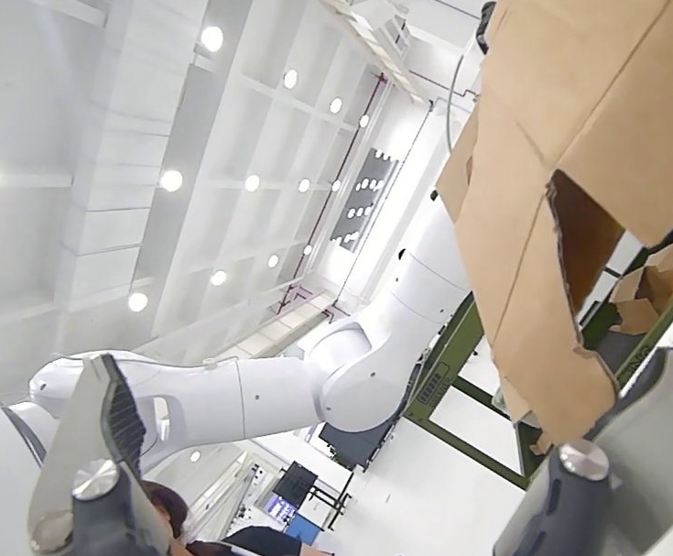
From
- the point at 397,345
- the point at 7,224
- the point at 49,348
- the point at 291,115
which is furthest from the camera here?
the point at 291,115

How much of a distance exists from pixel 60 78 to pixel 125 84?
465 mm

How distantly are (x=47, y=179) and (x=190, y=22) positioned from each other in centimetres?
178.1

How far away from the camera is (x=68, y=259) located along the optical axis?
13.129ft

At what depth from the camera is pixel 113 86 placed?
11.992 ft

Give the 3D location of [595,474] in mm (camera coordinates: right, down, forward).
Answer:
(43, 33, 67)

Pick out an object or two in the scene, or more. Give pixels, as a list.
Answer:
- carton [635,44]

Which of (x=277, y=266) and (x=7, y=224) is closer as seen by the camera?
(x=7, y=224)

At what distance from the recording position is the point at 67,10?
3385 mm

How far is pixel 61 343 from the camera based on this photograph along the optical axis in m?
4.162

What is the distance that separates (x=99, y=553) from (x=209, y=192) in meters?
5.025

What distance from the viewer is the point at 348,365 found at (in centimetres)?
46.5

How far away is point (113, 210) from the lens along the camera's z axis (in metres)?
4.063

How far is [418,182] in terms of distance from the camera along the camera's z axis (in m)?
5.678

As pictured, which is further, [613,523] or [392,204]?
[392,204]

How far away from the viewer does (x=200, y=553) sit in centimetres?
72.0

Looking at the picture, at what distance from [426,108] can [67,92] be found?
3.899 metres

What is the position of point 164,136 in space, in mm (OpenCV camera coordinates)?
(-1573, -1284, 4173)
